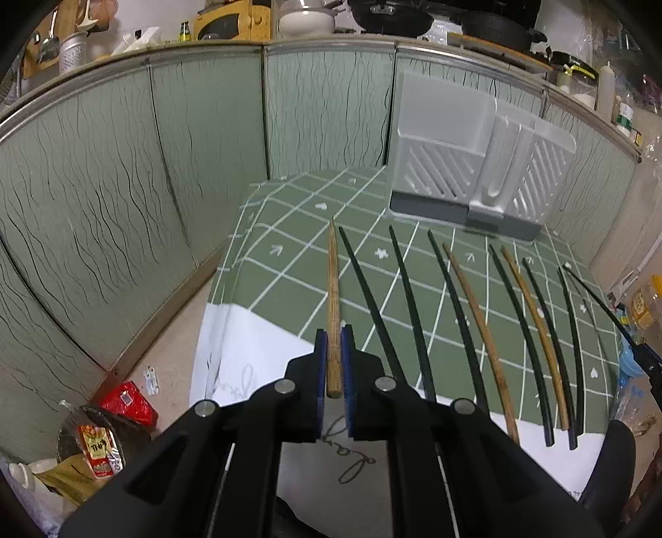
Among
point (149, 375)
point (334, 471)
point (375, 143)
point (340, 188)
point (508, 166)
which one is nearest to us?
point (334, 471)

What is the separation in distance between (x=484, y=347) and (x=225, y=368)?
0.214 meters

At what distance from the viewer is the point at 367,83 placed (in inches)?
23.20

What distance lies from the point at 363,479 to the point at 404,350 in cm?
10.2

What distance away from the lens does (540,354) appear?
0.174m

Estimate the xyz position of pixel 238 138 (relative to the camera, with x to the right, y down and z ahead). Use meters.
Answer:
(-0.309, -0.456, 0.716)

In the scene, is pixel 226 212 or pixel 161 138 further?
pixel 226 212

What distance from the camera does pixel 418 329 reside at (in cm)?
19.9

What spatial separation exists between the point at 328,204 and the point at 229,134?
23.30 inches

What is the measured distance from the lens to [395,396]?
7.0 cm

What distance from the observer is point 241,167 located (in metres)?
0.795

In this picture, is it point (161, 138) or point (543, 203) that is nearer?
point (543, 203)

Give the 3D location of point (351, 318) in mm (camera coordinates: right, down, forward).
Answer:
(17, 35, 205)

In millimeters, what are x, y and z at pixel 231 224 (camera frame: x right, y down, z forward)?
(-359, -189, 859)

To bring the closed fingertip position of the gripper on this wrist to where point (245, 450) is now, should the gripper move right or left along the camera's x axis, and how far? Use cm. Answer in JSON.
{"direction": "left", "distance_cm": 2.1}

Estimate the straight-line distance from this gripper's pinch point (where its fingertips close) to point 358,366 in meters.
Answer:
0.044

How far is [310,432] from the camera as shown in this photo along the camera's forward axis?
0.063 m

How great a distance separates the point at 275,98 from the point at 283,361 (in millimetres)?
882

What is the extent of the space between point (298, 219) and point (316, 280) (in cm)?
9.9

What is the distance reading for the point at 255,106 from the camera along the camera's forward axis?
71.5cm

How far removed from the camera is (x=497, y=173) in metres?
0.242

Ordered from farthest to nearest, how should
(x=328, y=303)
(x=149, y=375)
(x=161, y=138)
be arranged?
(x=149, y=375) → (x=161, y=138) → (x=328, y=303)

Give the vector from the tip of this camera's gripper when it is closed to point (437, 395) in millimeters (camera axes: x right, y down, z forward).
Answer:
(78, 52, 28)

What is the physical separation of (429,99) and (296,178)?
0.232 metres

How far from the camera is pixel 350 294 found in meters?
0.223

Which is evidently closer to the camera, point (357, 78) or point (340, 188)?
point (340, 188)

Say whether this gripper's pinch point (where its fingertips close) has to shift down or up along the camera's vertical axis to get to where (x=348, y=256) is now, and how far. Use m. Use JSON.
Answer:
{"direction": "up", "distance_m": 0.055}
